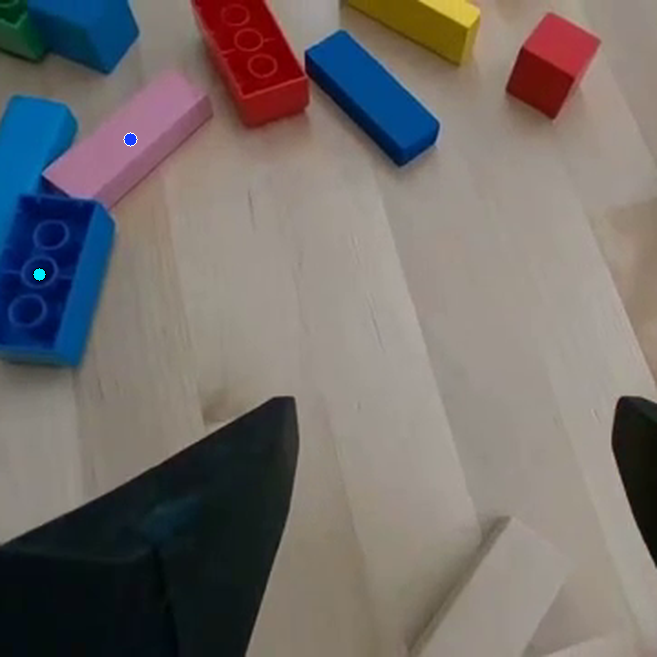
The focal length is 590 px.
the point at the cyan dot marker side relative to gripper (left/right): left
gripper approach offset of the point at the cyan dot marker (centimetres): 13
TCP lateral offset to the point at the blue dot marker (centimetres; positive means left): 13
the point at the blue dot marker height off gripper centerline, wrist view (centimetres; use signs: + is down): -4
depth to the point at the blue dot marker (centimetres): 25
